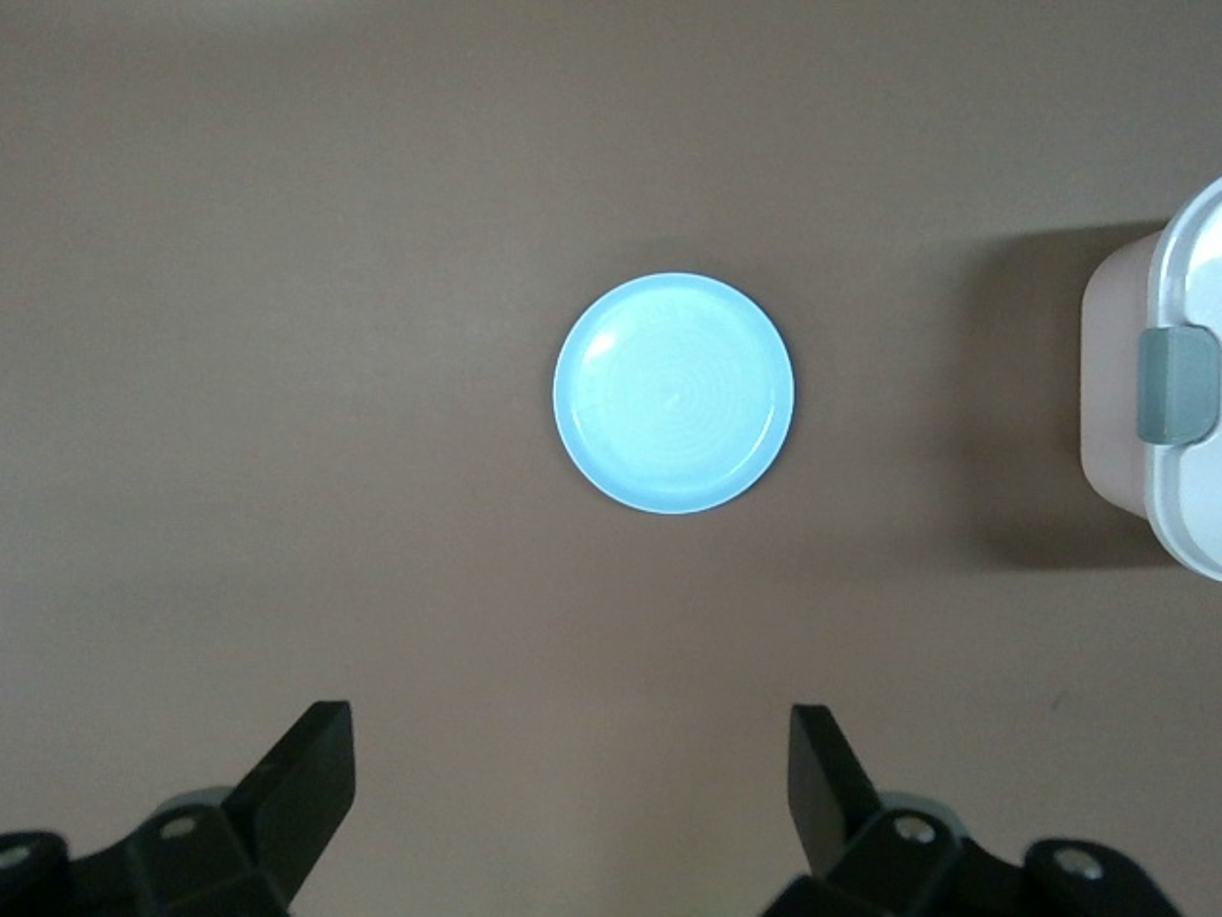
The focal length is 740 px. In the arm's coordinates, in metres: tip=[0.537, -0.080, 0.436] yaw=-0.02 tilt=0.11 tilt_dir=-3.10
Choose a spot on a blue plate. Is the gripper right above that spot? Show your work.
Blue plate: pixel (673, 396)
Where the gripper would land: (663, 492)
Error right in the image ≈ 0.008 m
Error up in the image ≈ 0.076 m
Image right, in the arm's axes = (cos(yaw), sin(yaw)) = (cos(-0.02), sin(-0.02)) = (1.000, -0.020)
Image up, in the arm's axes = (-sin(yaw), cos(yaw)) = (0.020, 1.000)
Move = error right * image right + error up * image up = 0.008 * (1.000, -0.020) + 0.076 * (0.020, 1.000) = (0.010, 0.076) m
New position = tip + move = (0.537, -0.080) + (0.010, 0.076) = (0.547, -0.004) m
Distance to move = sqrt(0.010^2 + 0.076^2) = 0.077 m
Lined up (within 0.02 m)? 0.077 >= 0.02, so no
